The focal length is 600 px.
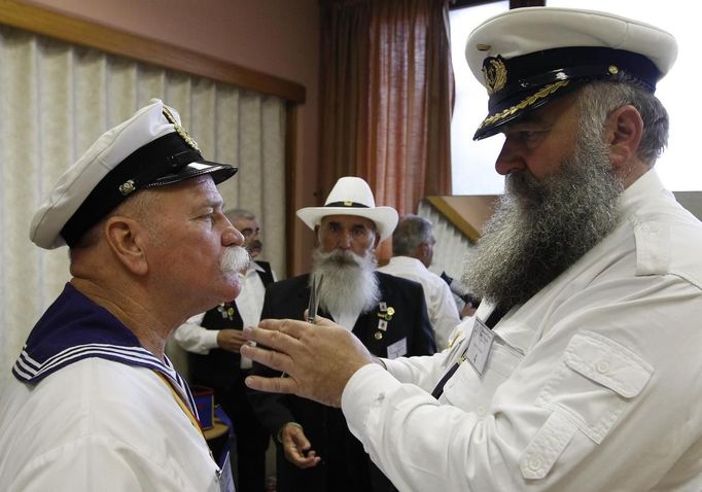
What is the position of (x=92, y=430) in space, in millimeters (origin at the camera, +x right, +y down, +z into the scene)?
(-349, 249, 805)

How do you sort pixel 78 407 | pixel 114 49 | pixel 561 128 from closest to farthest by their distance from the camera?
1. pixel 78 407
2. pixel 561 128
3. pixel 114 49

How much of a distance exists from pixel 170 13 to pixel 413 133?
5.57 ft

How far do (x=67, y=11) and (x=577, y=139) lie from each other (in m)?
2.63

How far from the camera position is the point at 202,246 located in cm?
117

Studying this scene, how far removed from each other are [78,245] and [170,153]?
0.79ft

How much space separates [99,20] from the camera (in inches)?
117

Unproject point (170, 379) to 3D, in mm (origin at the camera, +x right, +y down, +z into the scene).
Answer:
(-321, 237, 1062)

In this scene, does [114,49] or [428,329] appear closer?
[428,329]

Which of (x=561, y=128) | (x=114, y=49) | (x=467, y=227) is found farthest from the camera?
(x=467, y=227)

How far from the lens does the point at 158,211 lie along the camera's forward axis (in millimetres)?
1112

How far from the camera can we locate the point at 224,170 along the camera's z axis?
1.22 m

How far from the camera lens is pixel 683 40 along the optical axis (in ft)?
10.9

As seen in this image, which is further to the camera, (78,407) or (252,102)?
(252,102)

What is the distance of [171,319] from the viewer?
46.3 inches

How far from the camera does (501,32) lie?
1.21 m

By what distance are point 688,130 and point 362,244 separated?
2.00m

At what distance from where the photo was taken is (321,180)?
14.6 ft

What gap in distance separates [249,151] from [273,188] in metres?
0.32

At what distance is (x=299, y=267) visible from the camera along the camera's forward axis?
4289mm

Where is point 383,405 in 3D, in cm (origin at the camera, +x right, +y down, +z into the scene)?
(6, 28, 104)

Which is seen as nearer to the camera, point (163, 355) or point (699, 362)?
point (699, 362)

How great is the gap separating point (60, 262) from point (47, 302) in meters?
0.20
